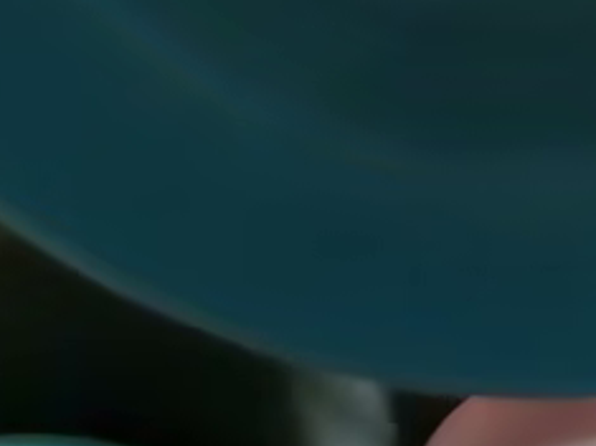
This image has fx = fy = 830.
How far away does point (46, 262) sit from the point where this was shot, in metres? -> Estimated at 0.142 m.
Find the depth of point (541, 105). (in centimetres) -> I'd estimate 13.0 cm.
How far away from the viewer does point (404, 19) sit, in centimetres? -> Roughly 13.1 cm.
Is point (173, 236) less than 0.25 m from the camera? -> yes
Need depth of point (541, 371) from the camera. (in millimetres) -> 92 mm from the camera.
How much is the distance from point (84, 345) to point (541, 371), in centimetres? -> Straight line: 8.3 cm.
